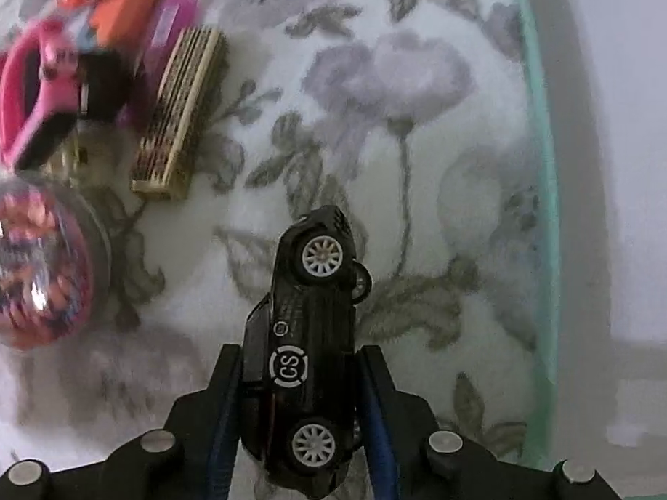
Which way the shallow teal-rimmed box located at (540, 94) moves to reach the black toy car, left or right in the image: left.
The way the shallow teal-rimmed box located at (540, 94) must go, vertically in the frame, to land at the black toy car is down.
